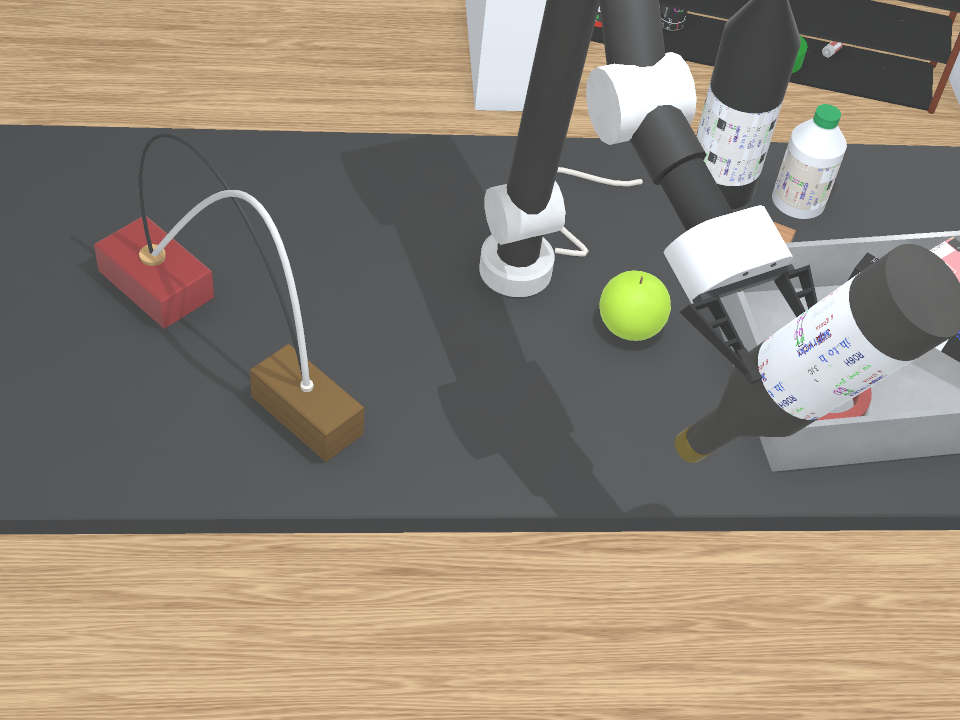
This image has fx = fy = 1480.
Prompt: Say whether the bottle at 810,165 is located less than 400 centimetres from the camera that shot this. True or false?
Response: True.

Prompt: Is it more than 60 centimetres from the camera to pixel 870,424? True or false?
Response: True.

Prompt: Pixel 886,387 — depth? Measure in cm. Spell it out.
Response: One hundred sixty-six centimetres.

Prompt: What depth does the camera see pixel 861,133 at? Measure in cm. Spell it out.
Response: Three hundred thirty-three centimetres.

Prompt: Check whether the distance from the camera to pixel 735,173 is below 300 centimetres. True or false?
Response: True.

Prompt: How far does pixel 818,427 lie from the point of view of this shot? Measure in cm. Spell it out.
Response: One hundred fifty-two centimetres.

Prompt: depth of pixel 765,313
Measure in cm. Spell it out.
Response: One hundred seventy-one centimetres.

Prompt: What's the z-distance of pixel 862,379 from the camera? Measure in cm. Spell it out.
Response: One hundred eleven centimetres.

